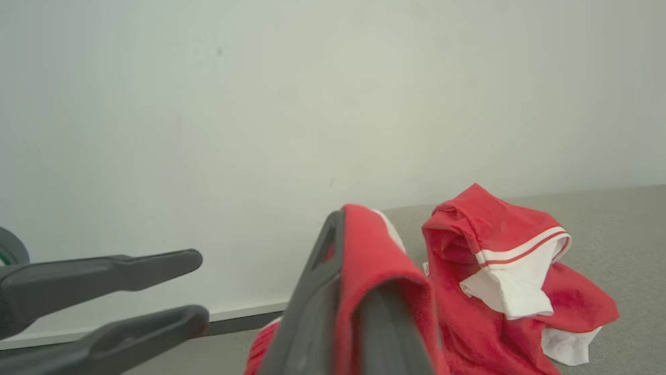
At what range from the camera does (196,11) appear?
0.52 meters

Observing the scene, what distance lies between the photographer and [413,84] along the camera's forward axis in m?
0.60

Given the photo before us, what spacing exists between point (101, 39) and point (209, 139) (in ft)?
0.66

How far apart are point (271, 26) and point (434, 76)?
0.29 metres

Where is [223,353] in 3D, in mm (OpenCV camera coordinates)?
(-225, 340, 668)

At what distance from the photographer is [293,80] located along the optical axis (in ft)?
1.89

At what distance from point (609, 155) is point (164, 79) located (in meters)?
0.91

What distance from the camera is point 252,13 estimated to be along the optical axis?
53.3 centimetres

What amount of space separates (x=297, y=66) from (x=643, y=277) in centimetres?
55.4

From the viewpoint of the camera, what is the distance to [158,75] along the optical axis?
1.797 feet

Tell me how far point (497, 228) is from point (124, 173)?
594 mm

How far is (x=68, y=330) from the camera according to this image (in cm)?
68.5

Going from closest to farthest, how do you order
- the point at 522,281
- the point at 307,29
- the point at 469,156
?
the point at 522,281
the point at 307,29
the point at 469,156

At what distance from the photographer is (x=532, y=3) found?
0.56 m

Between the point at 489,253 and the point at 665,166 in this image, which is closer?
the point at 489,253

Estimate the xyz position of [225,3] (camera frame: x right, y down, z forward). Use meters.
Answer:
(-0.159, -0.275, 0.524)

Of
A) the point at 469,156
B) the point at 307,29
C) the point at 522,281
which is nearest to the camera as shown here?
the point at 522,281

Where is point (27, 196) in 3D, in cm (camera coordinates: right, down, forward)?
(-51.4, 1.6, 58.1)

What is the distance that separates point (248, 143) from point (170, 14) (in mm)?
217

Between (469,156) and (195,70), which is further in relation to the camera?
(469,156)

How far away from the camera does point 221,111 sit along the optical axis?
0.58m

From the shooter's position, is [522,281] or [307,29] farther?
[307,29]

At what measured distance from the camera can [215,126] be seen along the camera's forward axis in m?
0.58
